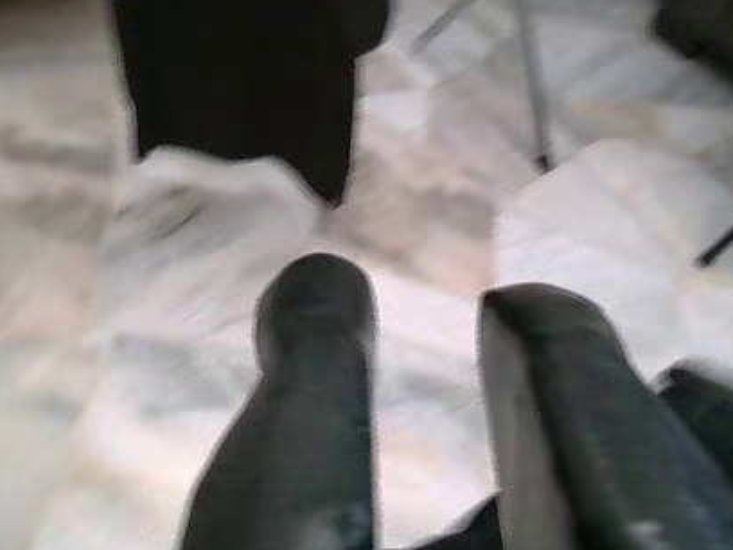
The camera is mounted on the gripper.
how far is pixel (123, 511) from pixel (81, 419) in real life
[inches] 5.4 inches
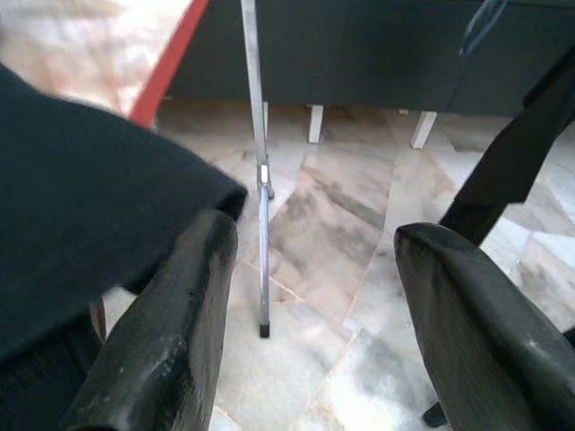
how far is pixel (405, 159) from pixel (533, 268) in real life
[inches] 20.8 inches
